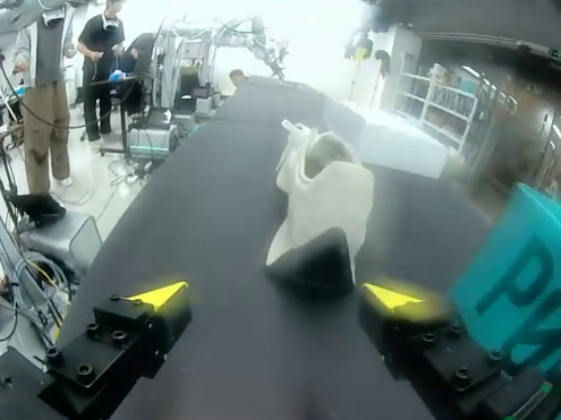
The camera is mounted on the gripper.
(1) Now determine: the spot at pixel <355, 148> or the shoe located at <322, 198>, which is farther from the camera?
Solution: the spot at pixel <355, 148>
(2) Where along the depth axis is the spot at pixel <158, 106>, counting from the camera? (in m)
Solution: 1.763m
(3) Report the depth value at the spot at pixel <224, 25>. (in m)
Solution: 1.308m
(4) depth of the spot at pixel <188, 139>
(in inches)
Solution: 19.1in
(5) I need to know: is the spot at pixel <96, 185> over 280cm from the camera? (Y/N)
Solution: N
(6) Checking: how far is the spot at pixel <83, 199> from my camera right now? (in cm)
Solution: 131.0cm
